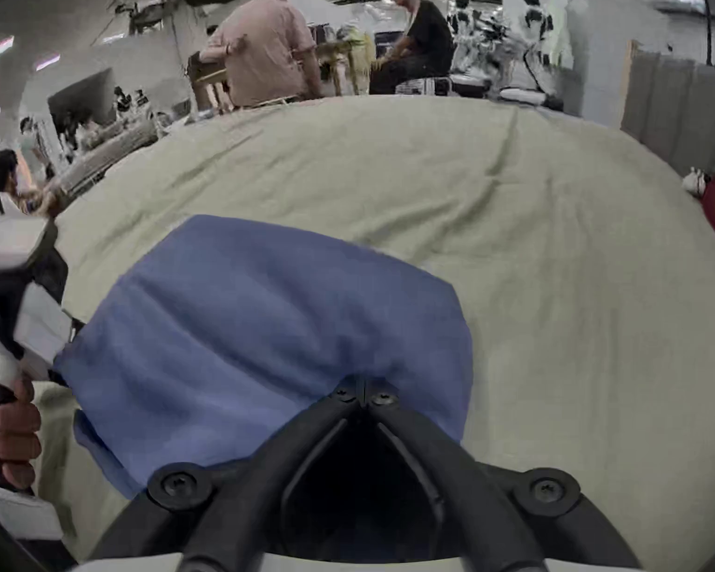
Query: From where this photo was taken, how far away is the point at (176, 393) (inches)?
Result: 4.4 inches.
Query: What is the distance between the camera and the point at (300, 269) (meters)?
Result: 0.140 meters.
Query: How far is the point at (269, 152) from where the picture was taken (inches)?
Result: 15.7 inches.
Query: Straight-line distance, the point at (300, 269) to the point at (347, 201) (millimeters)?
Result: 144 millimeters.
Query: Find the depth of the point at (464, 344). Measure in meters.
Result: 0.126 meters.
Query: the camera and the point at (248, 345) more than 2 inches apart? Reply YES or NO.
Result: YES.
